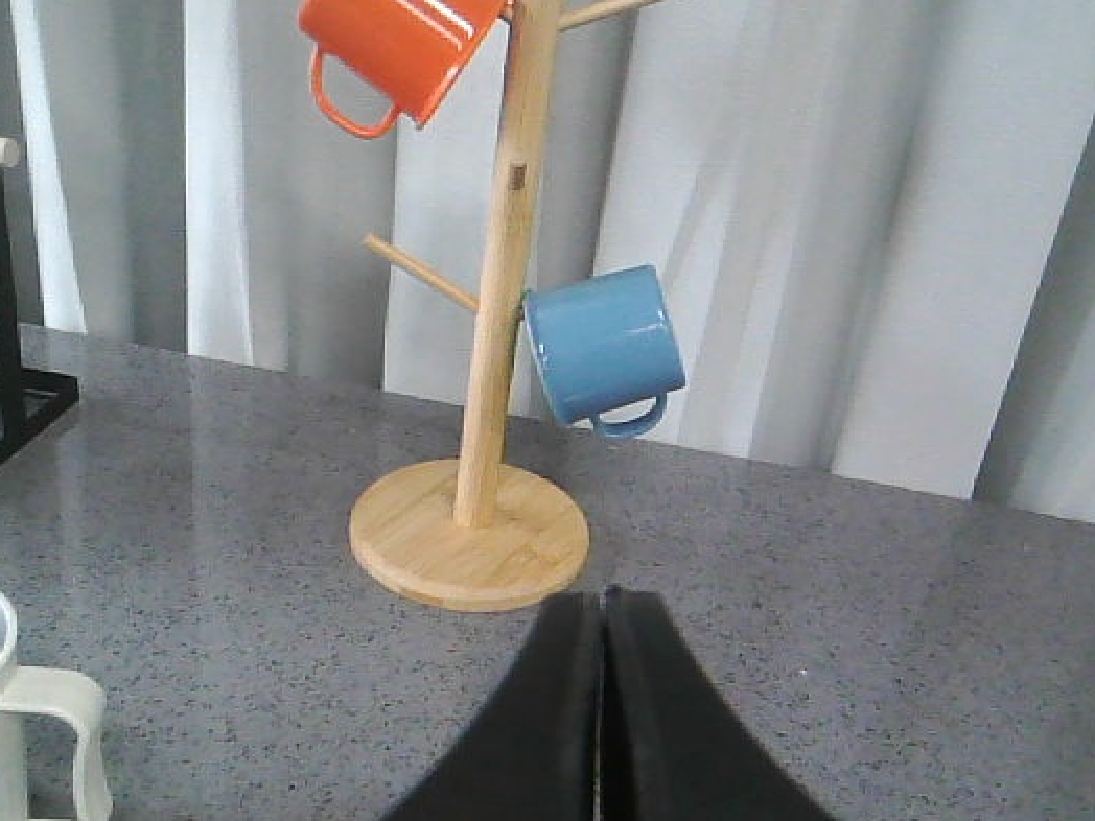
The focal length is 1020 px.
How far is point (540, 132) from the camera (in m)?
0.467
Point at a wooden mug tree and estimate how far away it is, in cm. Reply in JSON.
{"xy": [469, 531], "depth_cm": 55.6}
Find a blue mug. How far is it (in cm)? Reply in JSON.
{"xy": [602, 339], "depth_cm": 49.0}
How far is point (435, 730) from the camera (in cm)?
44.4
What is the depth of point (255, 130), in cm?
63.7
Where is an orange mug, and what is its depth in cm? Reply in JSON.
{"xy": [404, 13], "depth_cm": 42.9}
